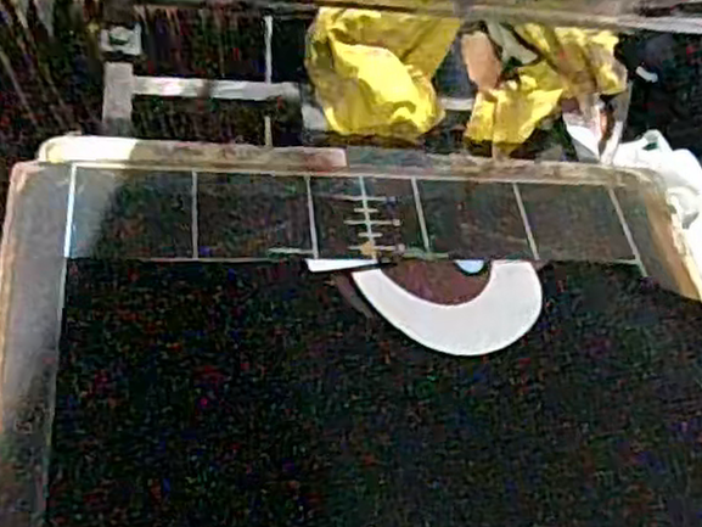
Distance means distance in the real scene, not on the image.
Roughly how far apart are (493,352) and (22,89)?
86.0cm

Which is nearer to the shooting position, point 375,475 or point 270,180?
point 375,475

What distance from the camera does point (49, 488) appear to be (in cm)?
60.8

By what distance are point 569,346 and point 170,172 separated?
36.9 centimetres

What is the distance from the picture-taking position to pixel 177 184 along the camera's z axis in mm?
768

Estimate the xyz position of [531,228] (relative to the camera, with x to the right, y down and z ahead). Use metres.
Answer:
(0.165, -0.032, 0.819)

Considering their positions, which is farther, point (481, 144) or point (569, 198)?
point (481, 144)

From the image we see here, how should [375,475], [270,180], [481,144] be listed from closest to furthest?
[375,475] → [270,180] → [481,144]

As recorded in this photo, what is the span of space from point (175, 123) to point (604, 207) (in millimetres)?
421

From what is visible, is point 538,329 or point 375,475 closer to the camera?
point 375,475

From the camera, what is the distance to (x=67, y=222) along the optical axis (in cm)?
73.5

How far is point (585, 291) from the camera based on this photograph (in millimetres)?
782

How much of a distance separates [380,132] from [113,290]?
1.062 feet

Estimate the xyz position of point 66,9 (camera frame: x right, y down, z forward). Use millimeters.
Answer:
(-395, -353, 1262)

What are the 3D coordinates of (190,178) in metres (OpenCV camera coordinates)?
(-0.138, -0.073, 0.777)

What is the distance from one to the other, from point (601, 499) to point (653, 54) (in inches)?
58.79

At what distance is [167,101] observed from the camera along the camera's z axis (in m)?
0.884

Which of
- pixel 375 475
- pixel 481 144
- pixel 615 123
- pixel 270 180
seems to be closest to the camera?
pixel 375 475

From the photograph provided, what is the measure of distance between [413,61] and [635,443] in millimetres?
461

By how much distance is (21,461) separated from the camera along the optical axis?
61.0 centimetres

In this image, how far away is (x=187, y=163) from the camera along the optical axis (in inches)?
31.18

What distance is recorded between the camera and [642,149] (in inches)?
76.89

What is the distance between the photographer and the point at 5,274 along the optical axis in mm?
702
